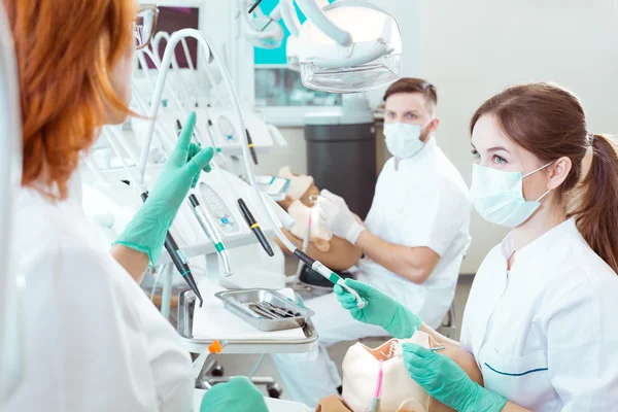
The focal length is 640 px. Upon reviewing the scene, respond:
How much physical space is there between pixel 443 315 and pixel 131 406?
1.81 metres

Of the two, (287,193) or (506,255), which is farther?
(287,193)

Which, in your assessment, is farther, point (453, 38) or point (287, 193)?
point (453, 38)

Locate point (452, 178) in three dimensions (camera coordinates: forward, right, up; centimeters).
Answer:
(242, 54, 10)

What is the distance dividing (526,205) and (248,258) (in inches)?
37.0

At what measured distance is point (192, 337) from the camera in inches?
52.6

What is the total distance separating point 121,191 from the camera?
1.85 m

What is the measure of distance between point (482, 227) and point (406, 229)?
160cm

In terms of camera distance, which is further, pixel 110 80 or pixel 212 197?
pixel 212 197

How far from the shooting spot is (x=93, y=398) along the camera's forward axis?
77 centimetres

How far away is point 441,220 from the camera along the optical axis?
234cm

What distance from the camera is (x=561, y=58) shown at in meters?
3.72

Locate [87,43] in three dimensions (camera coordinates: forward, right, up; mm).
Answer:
(737, -256, 187)

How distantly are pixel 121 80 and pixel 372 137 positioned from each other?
3.21m

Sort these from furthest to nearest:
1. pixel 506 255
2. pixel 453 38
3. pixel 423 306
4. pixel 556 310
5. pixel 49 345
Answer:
pixel 453 38 → pixel 423 306 → pixel 506 255 → pixel 556 310 → pixel 49 345

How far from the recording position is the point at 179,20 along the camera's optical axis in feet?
10.0

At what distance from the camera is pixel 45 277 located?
0.73 m

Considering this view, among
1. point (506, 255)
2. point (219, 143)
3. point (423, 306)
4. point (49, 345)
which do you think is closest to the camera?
point (49, 345)

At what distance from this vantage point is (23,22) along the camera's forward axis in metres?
0.69

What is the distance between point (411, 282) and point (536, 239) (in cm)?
103

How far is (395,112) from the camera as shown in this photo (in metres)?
2.59

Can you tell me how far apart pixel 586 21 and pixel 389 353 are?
9.85ft

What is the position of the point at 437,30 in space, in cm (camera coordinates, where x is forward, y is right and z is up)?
(371, 74, 102)
